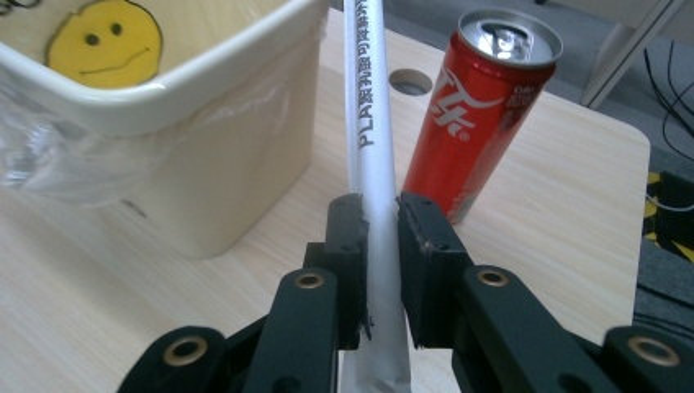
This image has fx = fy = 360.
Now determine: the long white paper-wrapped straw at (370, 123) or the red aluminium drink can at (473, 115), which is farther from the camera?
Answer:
The red aluminium drink can
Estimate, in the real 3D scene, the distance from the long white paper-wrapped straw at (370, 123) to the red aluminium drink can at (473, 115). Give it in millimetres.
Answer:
97 millimetres
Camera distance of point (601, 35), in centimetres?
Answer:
184.7 centimetres
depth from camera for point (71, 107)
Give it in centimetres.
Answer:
13.6 centimetres
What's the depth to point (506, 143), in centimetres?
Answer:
21.3 centimetres
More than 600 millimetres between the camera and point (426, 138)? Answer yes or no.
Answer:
No
